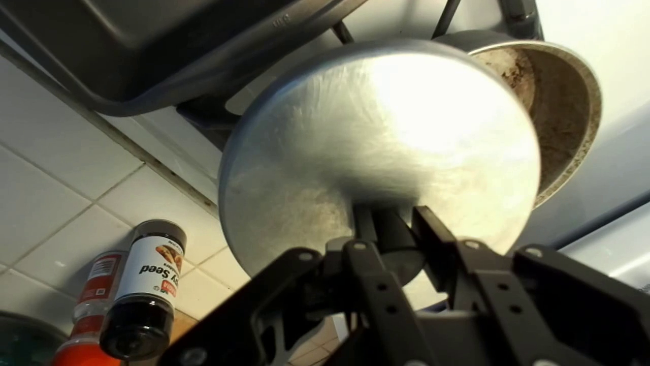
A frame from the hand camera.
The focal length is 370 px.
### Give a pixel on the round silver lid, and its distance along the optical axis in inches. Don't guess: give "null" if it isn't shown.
column 305, row 143, 5.9 inches

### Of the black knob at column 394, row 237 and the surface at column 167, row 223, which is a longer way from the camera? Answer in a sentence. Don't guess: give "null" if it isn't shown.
The surface at column 167, row 223 is the farther one.

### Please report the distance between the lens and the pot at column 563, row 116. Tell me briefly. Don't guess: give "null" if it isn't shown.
10.9 inches.

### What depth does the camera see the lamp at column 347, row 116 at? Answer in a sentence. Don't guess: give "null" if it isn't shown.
null

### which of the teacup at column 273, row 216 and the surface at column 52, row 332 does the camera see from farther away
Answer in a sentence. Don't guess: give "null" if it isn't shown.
null

